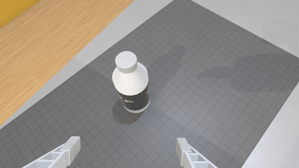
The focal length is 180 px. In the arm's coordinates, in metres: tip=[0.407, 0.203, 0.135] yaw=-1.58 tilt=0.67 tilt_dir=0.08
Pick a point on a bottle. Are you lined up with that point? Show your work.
Bottle: pixel (131, 82)
Where the gripper would land if lowered vertically: (145, 165)
Error right in the picture ≈ -0.015 m
Error up in the picture ≈ 0.103 m
Picture right, in the arm's axes = (cos(yaw), sin(yaw)) = (cos(-1.58), sin(-1.58)) = (-0.009, -1.000)
Picture up, in the arm's axes = (-sin(yaw), cos(yaw)) = (1.000, -0.009)
Move = error right · picture right + error up · picture up = -0.015 · (-0.009, -1.000) + 0.103 · (1.000, -0.009) = (0.103, 0.014) m
Target = tip + move = (0.407, 0.203) + (0.103, 0.014) = (0.510, 0.217) m
Distance to move = √(0.103² + 0.014²) = 0.104 m
Lined up (within 0.02 m)? 0.104 ≥ 0.02, so no
